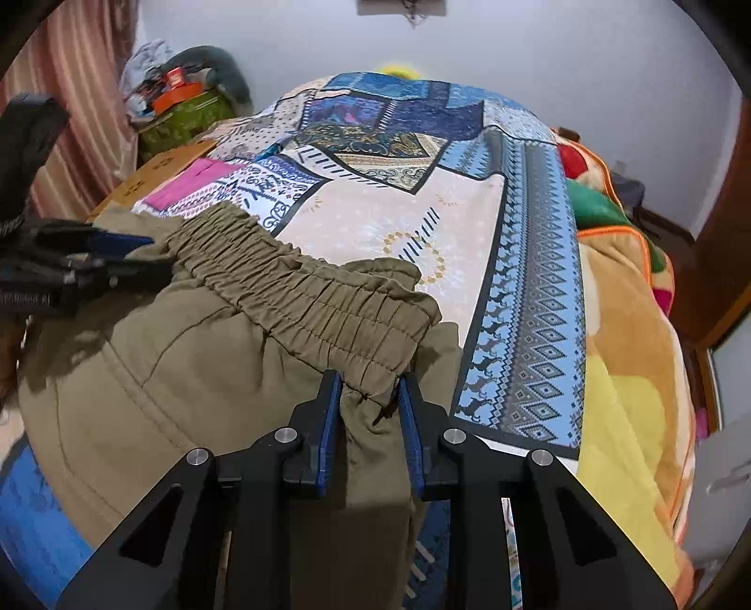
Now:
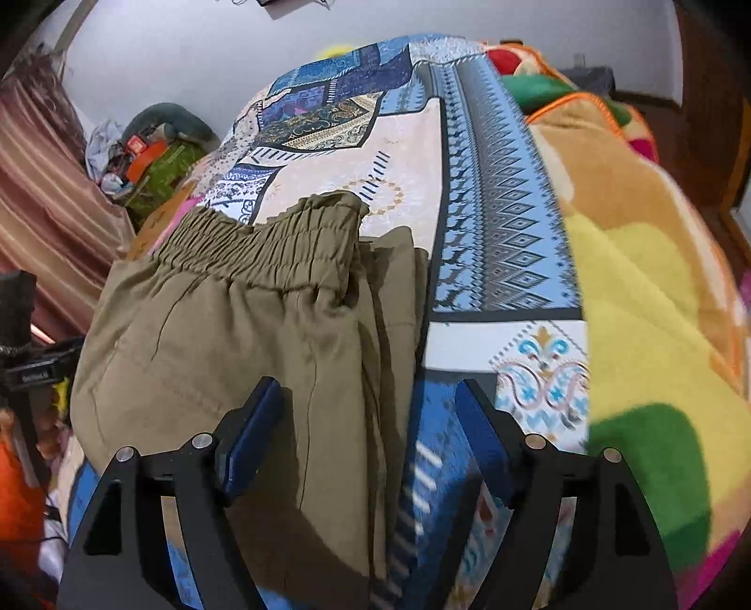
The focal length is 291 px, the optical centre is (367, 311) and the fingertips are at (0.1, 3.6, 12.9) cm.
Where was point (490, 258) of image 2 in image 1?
[516, 377]
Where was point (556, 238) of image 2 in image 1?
[576, 378]
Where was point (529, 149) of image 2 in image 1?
[575, 274]
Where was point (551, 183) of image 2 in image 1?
[585, 318]
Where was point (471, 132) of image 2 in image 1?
[524, 227]
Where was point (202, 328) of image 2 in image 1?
[219, 376]
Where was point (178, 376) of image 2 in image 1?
[177, 422]
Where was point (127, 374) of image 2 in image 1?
[106, 388]
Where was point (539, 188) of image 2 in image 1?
[574, 321]
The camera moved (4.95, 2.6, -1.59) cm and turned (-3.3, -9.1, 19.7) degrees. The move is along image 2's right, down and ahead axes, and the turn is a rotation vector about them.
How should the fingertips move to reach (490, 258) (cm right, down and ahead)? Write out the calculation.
Same point in image 1: (516, 377)
Lens distortion: too large to triangulate
Depth by eye ≈ 15.8 cm
Right of the camera ≈ 7.2 cm
Down from the camera ≈ -3.1 cm
Offset = (right, down, depth) - fingertips = (7.2, -3.1, 15.8) - (0.1, 3.6, 12.9) = (7.1, -6.7, 2.9) cm
Between the fingers? no
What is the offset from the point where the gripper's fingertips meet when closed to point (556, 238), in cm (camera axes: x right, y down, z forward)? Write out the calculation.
Same point in image 1: (576, 378)
Lens distortion: too large to triangulate
Depth by eye ≈ 14.0 cm
Right of the camera ≈ 11.1 cm
Down from the camera ≈ -4.3 cm
Offset = (right, down, depth) - fingertips = (11.1, -4.3, 14.0) - (0.1, 3.6, 12.9) = (11.0, -7.9, 1.1) cm
Between the fingers? no
